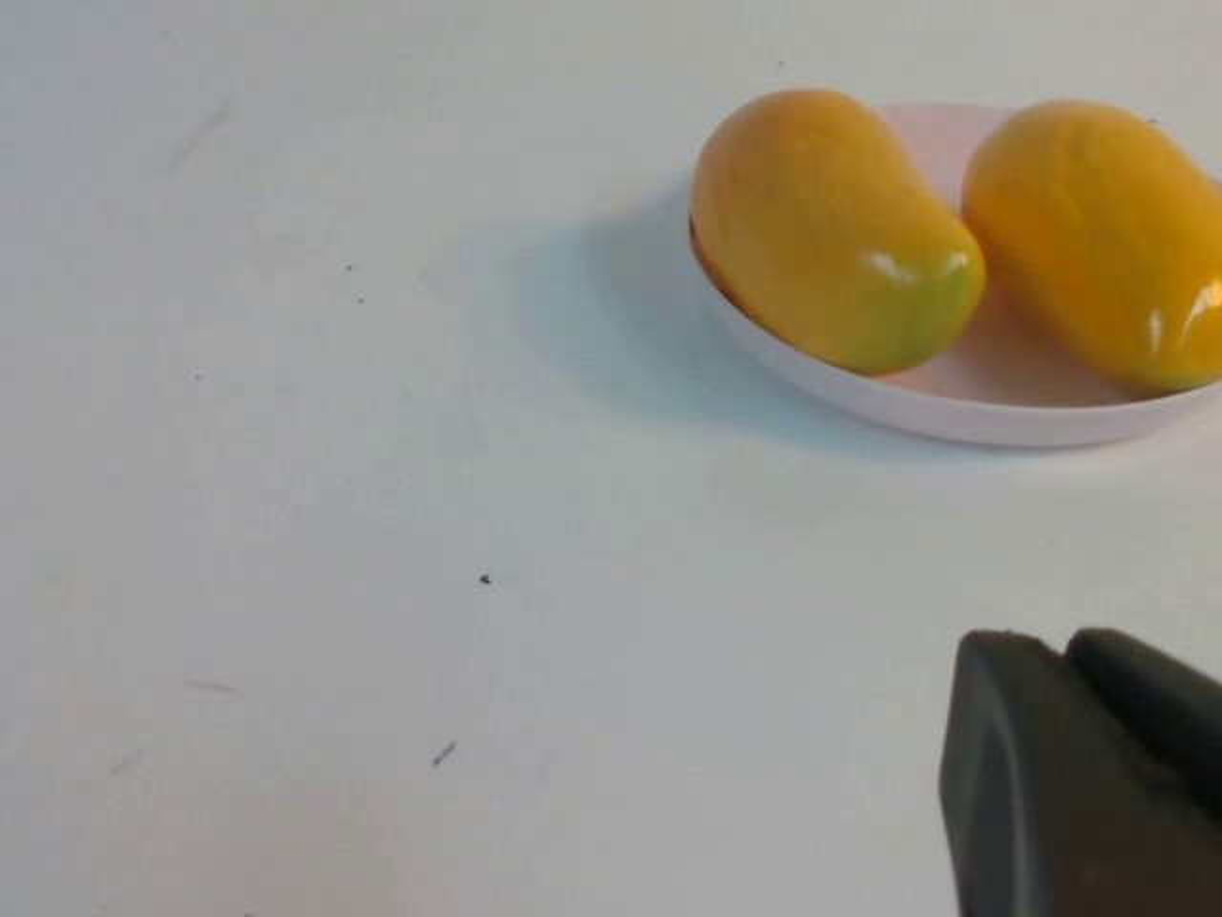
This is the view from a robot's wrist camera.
Of the two sideways gaps around the mango at [825, 237], is the gap to the left border the larger one?

Yes.

Which side of the image, right or left, is nearer to the pink plate at [999, 386]?

Right.

